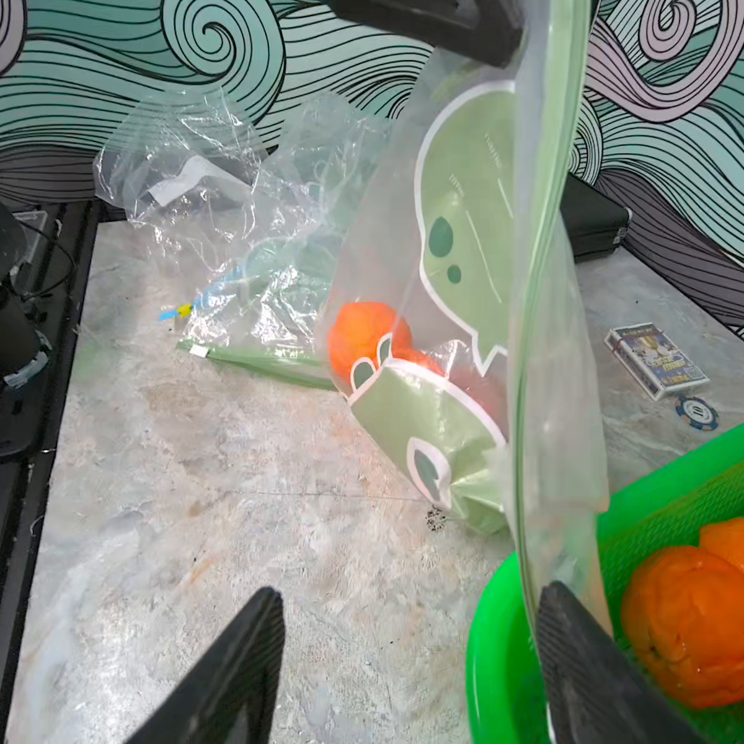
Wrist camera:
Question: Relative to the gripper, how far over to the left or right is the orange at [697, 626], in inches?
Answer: Right 6.2 in

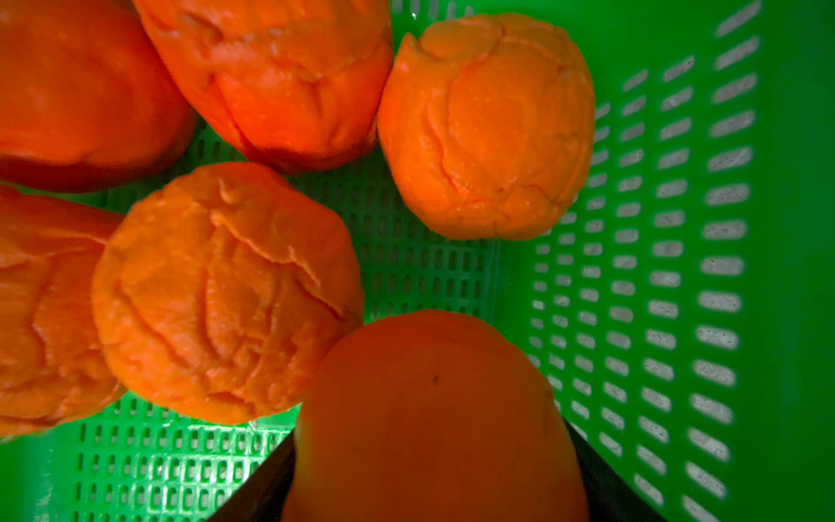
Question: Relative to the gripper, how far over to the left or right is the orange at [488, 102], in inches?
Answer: Right 0.6 in

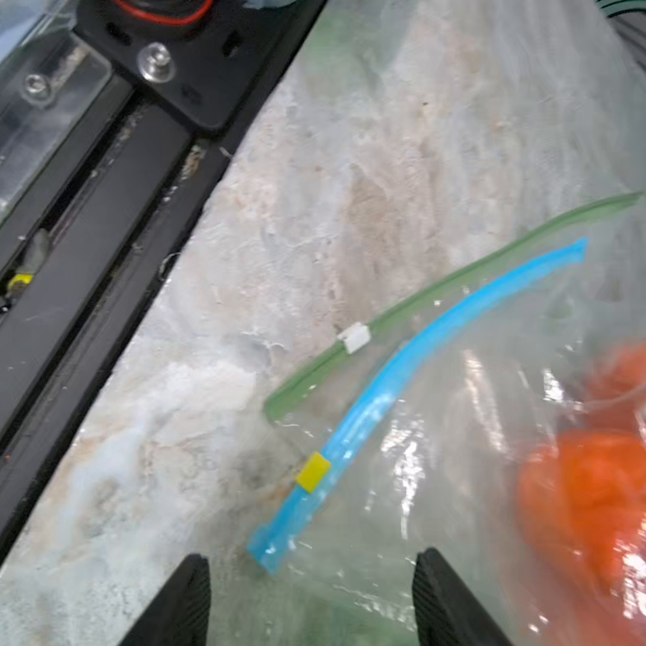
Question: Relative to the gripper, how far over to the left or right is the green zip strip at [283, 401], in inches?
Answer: Left 0.5 in

